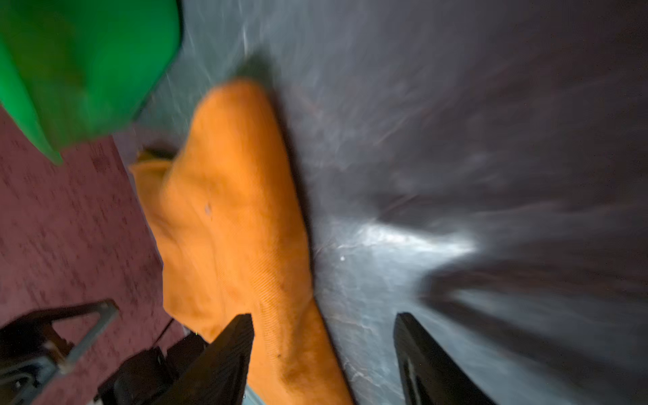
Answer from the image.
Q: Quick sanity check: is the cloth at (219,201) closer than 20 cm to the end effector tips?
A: Yep.
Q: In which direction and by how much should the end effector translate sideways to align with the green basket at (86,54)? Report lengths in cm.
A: Left 14.3 cm.
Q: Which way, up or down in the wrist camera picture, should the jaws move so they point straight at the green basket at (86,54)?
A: Up.
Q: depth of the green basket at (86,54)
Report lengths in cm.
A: 13.7 cm.
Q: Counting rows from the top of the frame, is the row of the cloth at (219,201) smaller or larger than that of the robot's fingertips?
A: Smaller.
